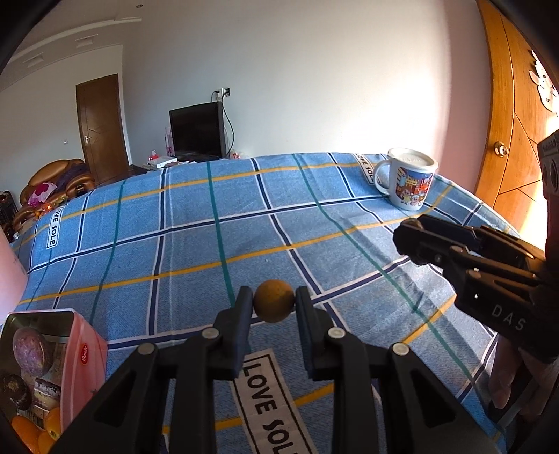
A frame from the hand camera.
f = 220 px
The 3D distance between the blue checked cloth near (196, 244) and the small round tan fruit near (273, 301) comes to 167 mm.
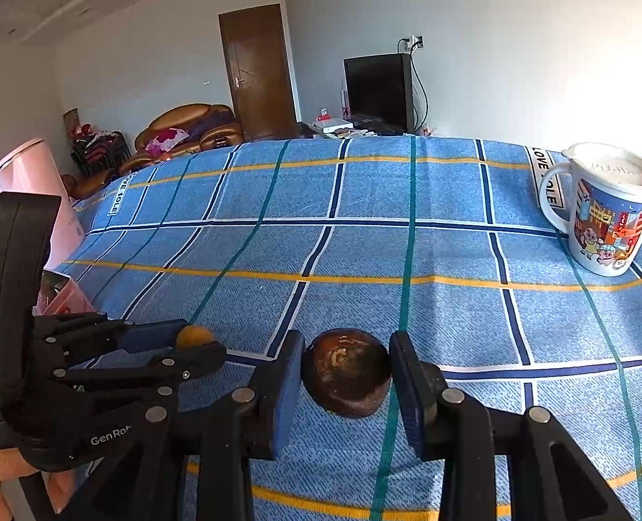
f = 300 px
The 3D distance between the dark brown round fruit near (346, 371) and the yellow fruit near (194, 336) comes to 114 mm.
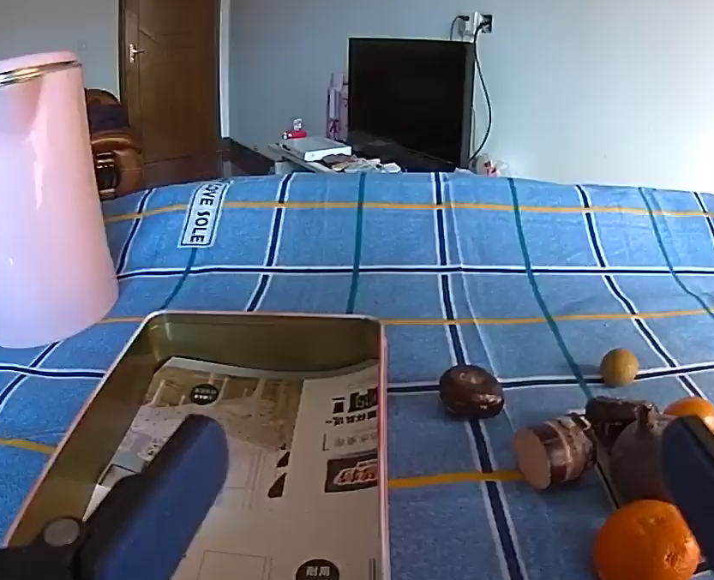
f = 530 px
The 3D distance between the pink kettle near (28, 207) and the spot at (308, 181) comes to 282 mm.
